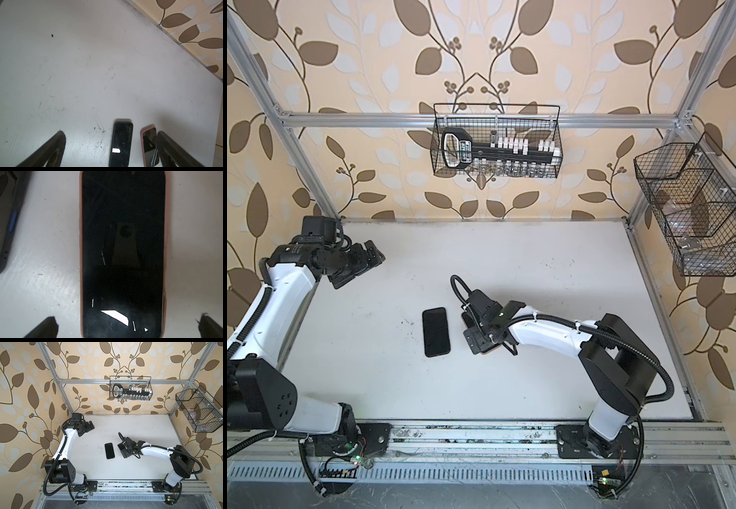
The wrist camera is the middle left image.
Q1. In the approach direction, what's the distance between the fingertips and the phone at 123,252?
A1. Roughly 5.1cm.

